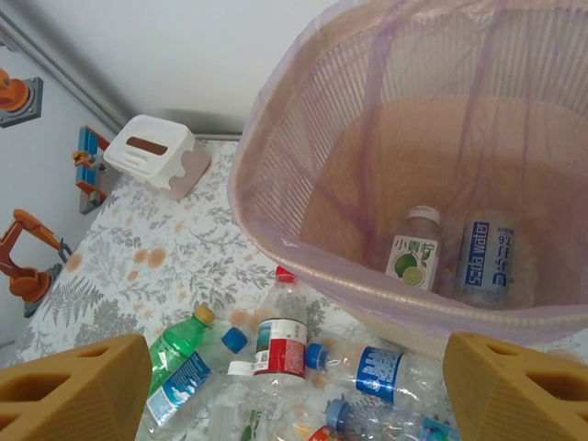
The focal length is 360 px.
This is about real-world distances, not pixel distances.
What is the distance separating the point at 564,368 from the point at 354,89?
31.3 centimetres

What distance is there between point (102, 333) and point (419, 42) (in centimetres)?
64.4

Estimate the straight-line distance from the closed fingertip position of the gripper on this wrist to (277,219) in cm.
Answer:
20.1

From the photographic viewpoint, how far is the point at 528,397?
0.203 feet

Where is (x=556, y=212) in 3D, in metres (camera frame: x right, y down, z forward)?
(0.266, -0.007, 0.365)

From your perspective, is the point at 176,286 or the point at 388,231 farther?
the point at 176,286

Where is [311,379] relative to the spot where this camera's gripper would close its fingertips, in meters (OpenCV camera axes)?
(0.021, 0.169, 0.364)

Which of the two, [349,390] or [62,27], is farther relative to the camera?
[62,27]

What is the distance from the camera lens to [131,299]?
0.636 m

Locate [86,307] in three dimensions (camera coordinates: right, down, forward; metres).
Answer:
(-0.386, 0.163, 0.666)

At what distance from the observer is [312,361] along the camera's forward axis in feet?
1.431

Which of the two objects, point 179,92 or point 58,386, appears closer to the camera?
point 58,386

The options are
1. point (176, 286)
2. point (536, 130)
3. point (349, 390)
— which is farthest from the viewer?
point (176, 286)

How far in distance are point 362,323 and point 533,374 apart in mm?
407

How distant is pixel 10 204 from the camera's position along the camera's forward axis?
71.3 centimetres

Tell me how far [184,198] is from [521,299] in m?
0.582

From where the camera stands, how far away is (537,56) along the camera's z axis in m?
0.278

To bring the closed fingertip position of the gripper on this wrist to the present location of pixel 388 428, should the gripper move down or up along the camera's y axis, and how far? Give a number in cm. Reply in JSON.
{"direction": "down", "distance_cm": 18.9}

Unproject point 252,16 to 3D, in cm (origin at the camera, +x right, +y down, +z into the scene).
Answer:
(-6.2, -29.5, 52.3)

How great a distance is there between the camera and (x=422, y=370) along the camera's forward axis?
0.381 meters

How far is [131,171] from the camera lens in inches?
26.86

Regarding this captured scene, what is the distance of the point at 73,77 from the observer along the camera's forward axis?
0.771m

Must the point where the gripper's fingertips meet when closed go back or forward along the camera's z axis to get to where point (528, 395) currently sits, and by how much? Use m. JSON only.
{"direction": "back", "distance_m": 0.032}

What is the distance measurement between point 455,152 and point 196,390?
16.74 inches

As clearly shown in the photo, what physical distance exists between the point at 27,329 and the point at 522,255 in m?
0.853

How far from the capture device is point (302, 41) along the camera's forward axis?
0.296m

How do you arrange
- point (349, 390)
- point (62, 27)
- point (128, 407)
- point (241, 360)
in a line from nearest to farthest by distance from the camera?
1. point (128, 407)
2. point (349, 390)
3. point (241, 360)
4. point (62, 27)
